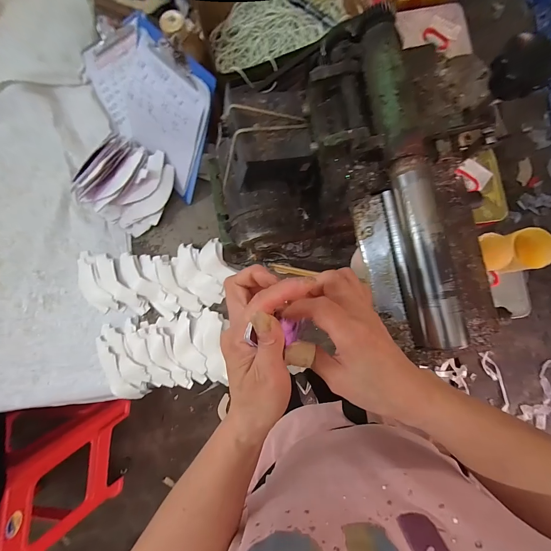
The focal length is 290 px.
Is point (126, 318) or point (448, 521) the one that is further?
point (126, 318)

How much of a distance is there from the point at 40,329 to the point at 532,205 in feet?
5.604

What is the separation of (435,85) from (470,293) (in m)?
0.225

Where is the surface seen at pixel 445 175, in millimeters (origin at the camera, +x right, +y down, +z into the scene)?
(180, -105, 306)

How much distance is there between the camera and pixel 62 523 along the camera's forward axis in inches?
34.37

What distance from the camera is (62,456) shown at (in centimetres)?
86.0

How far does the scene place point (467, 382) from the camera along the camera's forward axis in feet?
3.762

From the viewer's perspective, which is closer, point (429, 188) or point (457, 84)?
point (429, 188)

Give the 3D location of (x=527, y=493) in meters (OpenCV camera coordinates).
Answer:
(0.178, 0.154, 0.198)

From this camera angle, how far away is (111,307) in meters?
0.530

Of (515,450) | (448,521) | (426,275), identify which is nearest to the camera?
(448,521)

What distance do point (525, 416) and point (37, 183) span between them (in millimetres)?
1730

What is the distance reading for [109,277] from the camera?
1.748 feet

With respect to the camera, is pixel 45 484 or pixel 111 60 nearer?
pixel 111 60

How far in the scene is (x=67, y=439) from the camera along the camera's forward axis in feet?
2.933

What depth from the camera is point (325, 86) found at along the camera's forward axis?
0.308 meters

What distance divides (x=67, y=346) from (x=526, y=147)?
1725 millimetres

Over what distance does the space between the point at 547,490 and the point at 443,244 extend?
19.1 centimetres

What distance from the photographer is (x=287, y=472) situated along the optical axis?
0.916 ft

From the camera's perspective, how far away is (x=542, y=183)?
48.03 inches

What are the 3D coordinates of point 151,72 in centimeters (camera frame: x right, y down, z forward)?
(-17.7, -29.1, 42.1)

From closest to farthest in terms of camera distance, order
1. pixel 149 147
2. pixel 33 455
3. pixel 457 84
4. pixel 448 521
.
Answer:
pixel 448 521 < pixel 457 84 < pixel 149 147 < pixel 33 455

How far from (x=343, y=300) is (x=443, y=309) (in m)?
0.103
